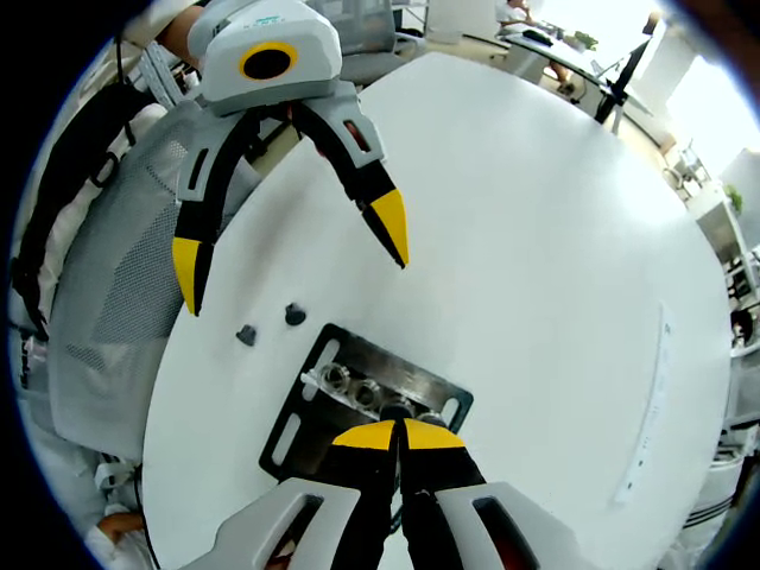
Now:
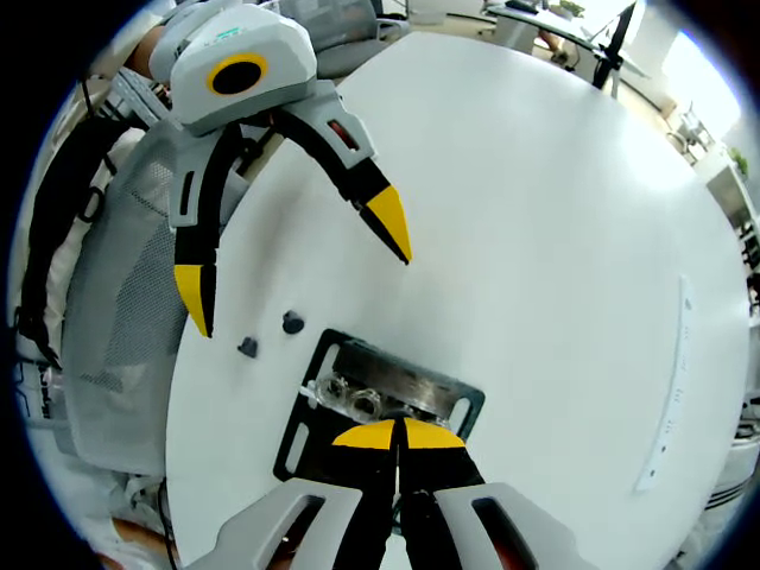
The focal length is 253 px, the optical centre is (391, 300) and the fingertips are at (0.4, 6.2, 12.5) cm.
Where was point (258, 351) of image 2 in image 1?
[256, 339]
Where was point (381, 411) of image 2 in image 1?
[380, 402]
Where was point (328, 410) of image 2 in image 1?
[327, 397]
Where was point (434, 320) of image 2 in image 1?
[429, 322]
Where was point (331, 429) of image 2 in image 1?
[326, 421]
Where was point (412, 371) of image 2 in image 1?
[410, 366]
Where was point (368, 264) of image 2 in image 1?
[366, 265]
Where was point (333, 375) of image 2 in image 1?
[333, 365]
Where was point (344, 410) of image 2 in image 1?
[345, 399]
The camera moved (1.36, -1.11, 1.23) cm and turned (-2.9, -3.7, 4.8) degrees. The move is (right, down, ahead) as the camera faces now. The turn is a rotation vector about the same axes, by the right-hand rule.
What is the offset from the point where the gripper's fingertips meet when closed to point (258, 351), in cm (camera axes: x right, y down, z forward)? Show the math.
Same point in image 1: (256, 339)
Lens distortion: too large to triangulate
Depth by eye: about 20.7 cm
Right of the camera: about -12.3 cm
Down from the camera: about 4.7 cm
Offset = (right, down, depth) - fingertips = (-12.3, 4.7, 20.7) - (0.4, 6.2, 12.5) = (-12.7, -1.5, 8.2) cm
If I closed now, would that point be between the fingertips? no
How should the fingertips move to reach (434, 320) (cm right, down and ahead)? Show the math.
Same point in image 1: (429, 322)
Lens distortion: small
With the camera's turn undone = (429, 322) rotated by (2.9, 3.7, -4.8) degrees = (447, 305)
Disparity in y = 305 - 320 = -15 px
Pixels from centre = 305 - 300 = 5 px
Depth = (focal length * move down - pixels from centre * move ahead) / disparity = (253 * (-1.11) - 5 * 1.23) / (-15) = (-280.83 - 6.15) / (-15) = -286.98 / (-15) = 19.1 cm
Right of the camera = (x - centre x) * depth / focal length = (434 - 391) * 19.1 / 253 = 3.2 cm
Down from the camera = (y - centre y) * depth / focal length = (320 - 300) * 19.1 / 253 = 1.5 cm
Offset = (right, down, depth) - fingertips = (3.2, 1.5, 19.1) - (0.4, 6.2, 12.5) = (2.8, -4.7, 6.6) cm
If I closed now, would that point be between the fingertips? no
